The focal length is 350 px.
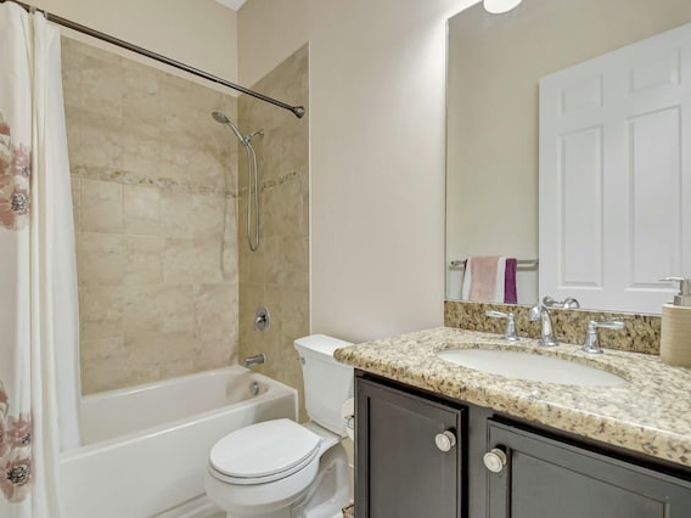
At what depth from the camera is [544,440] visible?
569mm

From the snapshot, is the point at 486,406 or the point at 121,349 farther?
the point at 121,349

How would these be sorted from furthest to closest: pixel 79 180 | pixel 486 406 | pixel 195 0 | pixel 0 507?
pixel 195 0
pixel 79 180
pixel 0 507
pixel 486 406

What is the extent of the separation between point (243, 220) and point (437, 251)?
59.0 inches

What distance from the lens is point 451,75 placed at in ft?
4.07

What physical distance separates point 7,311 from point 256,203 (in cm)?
135

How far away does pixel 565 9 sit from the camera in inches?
40.6

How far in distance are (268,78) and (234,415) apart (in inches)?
74.6

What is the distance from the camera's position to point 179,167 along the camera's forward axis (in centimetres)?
214

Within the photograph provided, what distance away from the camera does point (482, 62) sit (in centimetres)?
120

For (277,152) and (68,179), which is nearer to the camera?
(68,179)

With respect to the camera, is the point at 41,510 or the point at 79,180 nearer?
the point at 41,510

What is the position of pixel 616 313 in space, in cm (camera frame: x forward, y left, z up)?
(92, -68, -14)

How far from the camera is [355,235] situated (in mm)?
1597

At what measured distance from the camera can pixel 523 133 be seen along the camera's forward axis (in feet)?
3.65

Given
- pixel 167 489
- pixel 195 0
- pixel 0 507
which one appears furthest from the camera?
pixel 195 0

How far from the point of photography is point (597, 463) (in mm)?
520

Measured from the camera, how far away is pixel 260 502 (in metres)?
1.10

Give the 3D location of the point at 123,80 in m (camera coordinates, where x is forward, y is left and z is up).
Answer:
(1.94, 1.25, 1.00)

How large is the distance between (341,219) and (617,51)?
1.08 meters

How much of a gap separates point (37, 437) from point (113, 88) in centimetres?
173

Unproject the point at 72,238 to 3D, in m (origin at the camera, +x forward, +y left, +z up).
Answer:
(1.31, 1.04, 0.08)

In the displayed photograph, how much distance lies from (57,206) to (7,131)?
27 centimetres
